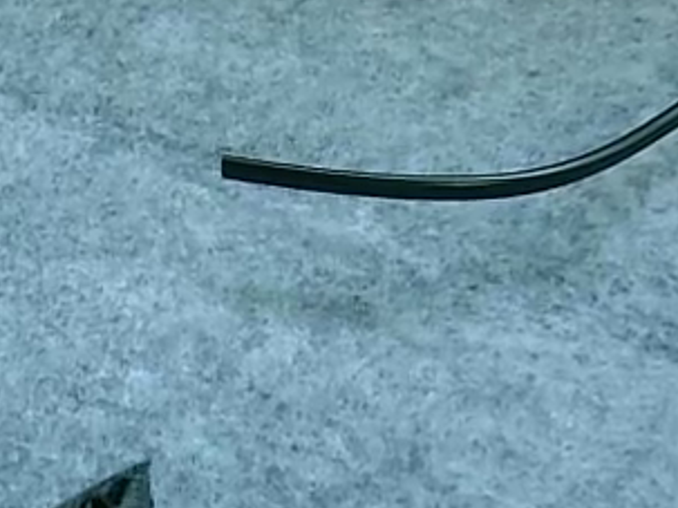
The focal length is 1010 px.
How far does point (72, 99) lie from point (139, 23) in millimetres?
30

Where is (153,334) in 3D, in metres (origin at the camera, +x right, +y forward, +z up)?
(-0.040, 0.219, -0.017)

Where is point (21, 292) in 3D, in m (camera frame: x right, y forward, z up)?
(-0.072, 0.225, -0.008)

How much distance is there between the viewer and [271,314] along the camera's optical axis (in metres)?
0.22

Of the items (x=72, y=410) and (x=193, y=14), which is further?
(x=193, y=14)

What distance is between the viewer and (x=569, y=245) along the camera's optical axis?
0.779ft

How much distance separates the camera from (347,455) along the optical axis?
0.20 m

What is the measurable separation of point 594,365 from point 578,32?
9.2cm

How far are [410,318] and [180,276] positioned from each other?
0.05m

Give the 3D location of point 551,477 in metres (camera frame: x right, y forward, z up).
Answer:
(0.042, 0.205, -0.045)

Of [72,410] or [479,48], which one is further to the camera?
[479,48]

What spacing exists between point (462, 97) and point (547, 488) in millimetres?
100

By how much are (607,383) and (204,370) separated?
0.08 metres

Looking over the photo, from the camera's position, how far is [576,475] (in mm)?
206

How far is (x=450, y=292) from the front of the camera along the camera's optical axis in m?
0.23

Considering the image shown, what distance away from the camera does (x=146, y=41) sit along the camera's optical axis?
27.0cm

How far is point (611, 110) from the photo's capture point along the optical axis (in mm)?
256

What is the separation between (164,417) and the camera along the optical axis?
0.680 ft

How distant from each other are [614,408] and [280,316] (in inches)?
2.80

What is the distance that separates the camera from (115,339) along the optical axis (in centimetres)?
21.8

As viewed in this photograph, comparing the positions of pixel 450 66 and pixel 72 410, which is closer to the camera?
pixel 72 410
